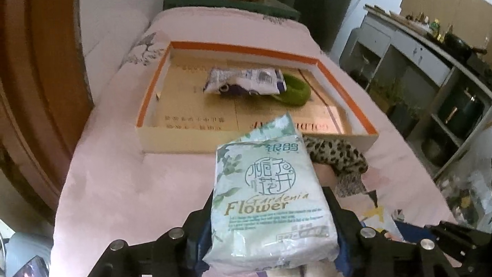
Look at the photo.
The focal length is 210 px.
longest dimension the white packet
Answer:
10.3 cm.
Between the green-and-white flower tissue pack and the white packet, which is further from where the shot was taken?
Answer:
The white packet.
